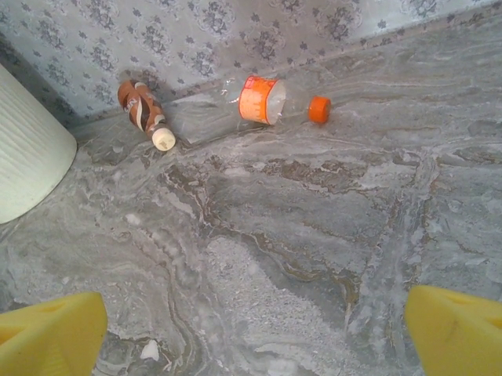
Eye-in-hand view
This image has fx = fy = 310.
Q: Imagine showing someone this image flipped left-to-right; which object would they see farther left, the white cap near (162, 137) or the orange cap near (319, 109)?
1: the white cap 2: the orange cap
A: 2
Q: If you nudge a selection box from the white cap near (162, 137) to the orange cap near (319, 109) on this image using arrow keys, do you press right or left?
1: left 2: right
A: 2
